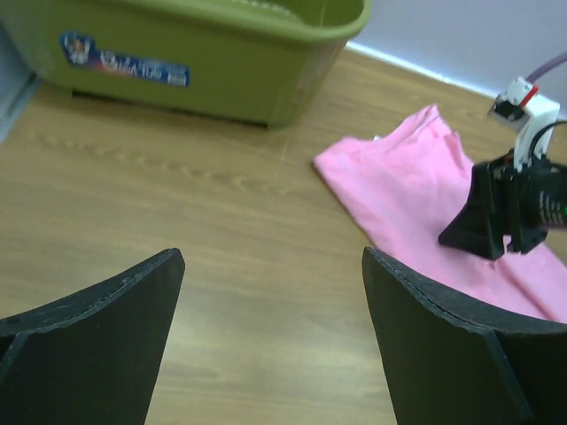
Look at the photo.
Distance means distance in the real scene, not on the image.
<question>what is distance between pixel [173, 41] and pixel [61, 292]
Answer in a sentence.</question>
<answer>Pixel [61, 292] lies at a distance from pixel [173, 41] of about 252 mm.</answer>
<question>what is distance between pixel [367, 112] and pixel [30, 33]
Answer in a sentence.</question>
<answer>Pixel [30, 33] lies at a distance from pixel [367, 112] of about 416 mm.</answer>
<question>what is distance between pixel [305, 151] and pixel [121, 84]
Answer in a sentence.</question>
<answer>Pixel [121, 84] lies at a distance from pixel [305, 151] of about 229 mm.</answer>
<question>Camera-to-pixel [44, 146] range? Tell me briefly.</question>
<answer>The distance between the lens and pixel [44, 146] is 372 mm.</answer>
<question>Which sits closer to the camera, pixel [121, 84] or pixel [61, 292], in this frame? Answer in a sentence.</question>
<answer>In this photo, of pixel [121, 84] and pixel [61, 292], the one closer to the camera is pixel [61, 292].</answer>
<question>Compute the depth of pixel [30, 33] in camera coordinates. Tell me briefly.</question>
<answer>The distance between the lens and pixel [30, 33] is 311 mm.</answer>
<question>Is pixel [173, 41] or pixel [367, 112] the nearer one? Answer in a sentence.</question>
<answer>Between pixel [173, 41] and pixel [367, 112], the lens is nearest to pixel [173, 41].</answer>
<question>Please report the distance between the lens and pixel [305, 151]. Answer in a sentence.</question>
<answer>From the viewpoint of this photo, pixel [305, 151] is 463 mm away.</answer>
